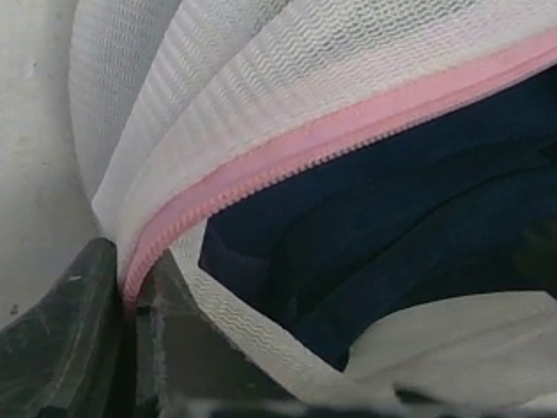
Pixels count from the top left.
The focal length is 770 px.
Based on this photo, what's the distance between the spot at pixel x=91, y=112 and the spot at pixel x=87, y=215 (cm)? 4.2 cm.
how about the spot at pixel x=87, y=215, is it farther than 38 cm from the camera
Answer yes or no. No.
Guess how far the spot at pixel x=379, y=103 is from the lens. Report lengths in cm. 11.9 cm.
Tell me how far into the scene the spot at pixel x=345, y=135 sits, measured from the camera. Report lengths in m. 0.117 m.
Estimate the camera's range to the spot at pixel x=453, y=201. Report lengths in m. 0.215 m.
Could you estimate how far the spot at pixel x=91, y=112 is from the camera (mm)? 174 mm.
